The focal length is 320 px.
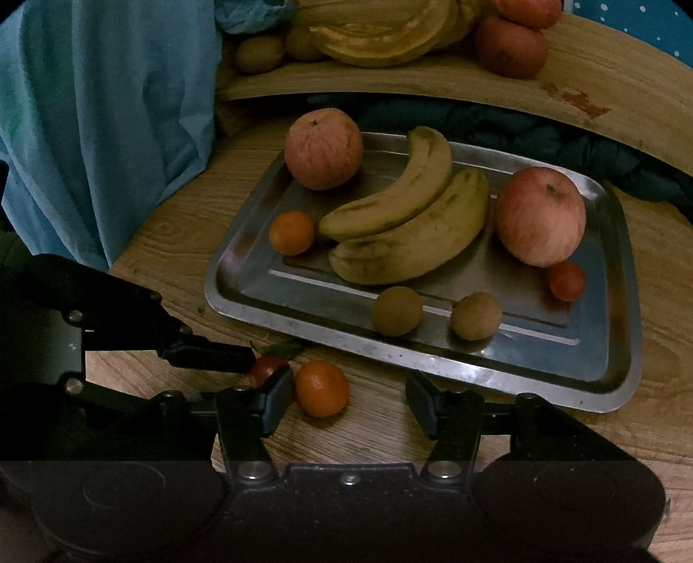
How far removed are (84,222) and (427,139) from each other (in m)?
0.349

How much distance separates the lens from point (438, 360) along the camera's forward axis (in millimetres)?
164

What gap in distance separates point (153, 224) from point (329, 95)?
22.8cm

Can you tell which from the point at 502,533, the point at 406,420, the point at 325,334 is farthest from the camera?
the point at 325,334

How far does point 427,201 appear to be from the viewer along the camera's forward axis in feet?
0.675

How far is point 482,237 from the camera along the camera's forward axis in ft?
0.695

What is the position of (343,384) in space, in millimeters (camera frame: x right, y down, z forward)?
(-3, 44, 163)

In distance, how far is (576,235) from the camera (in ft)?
0.514

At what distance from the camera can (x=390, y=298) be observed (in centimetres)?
17.6

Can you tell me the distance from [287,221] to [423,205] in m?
0.092

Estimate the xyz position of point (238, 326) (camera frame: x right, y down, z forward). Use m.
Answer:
(-0.076, 0.019, 0.214)

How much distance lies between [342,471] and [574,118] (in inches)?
10.98

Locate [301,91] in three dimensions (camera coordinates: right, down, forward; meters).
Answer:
(-0.048, -0.205, 0.274)

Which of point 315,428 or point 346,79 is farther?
point 346,79

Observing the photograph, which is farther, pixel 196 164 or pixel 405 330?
pixel 196 164

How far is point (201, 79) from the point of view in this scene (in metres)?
0.268

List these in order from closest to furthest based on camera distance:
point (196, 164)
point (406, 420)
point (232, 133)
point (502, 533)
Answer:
point (502, 533) < point (406, 420) < point (196, 164) < point (232, 133)

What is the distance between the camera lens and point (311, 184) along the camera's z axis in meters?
0.242

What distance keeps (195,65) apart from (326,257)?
0.883 feet

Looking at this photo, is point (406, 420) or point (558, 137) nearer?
point (406, 420)

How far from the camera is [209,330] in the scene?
21.7 centimetres

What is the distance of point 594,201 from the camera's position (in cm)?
20.5

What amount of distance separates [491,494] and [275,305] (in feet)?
0.620
